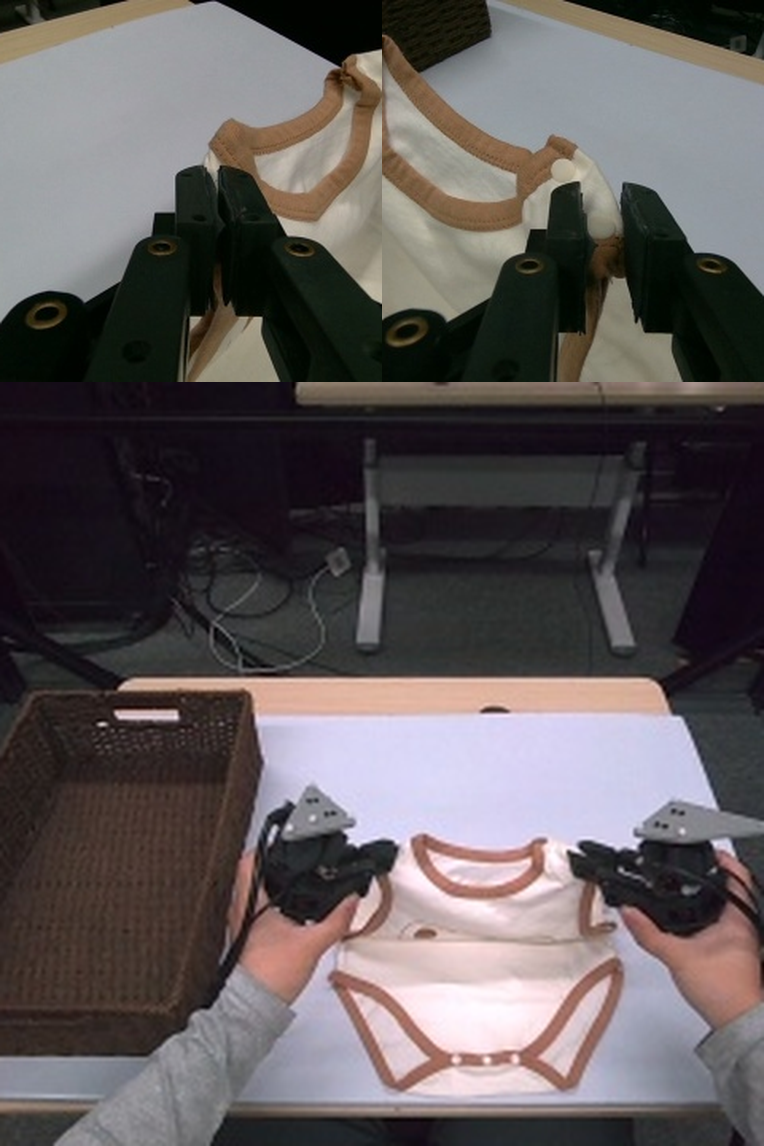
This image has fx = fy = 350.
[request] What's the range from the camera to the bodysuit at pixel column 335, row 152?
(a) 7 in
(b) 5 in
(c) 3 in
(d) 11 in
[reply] (a) 7 in
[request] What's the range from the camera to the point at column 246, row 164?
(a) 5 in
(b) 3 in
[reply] (a) 5 in
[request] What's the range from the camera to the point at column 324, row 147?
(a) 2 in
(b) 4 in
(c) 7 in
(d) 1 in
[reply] (c) 7 in
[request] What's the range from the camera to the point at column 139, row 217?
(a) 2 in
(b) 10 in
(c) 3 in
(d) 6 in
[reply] (b) 10 in
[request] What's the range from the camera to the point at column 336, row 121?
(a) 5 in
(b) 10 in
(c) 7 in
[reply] (c) 7 in
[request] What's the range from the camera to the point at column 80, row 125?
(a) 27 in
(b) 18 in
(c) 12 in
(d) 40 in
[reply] (c) 12 in
